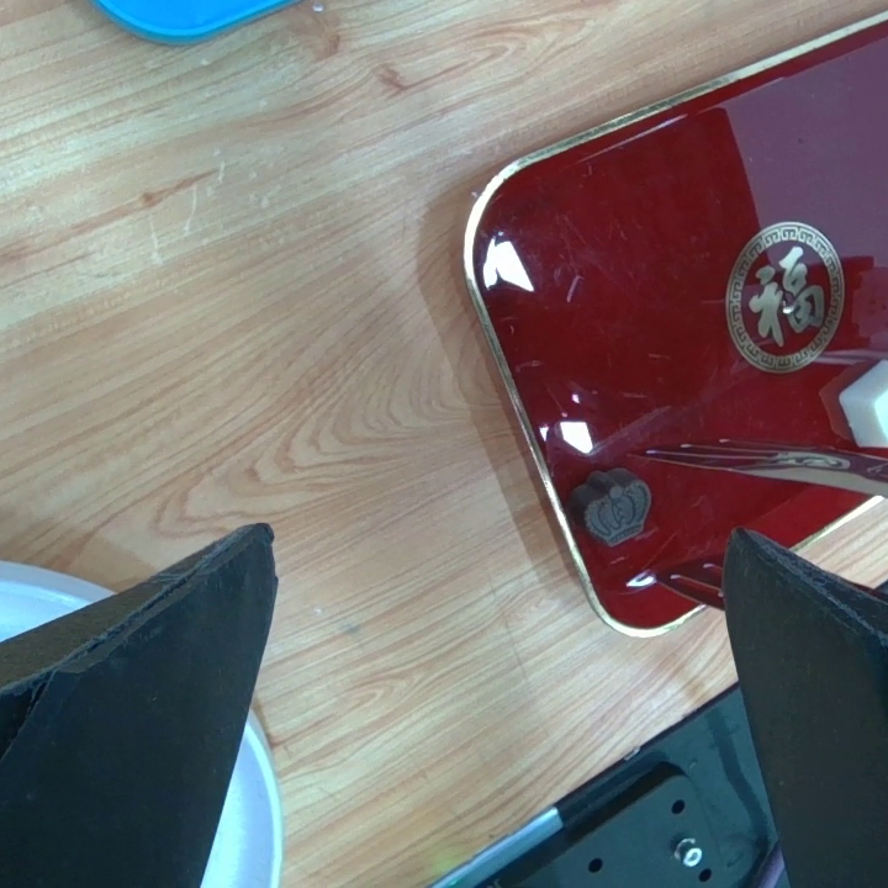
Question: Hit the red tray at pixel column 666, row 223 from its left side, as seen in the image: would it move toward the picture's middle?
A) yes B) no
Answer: B) no

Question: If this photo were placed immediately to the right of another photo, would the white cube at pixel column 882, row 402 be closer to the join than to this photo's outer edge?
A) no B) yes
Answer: A) no

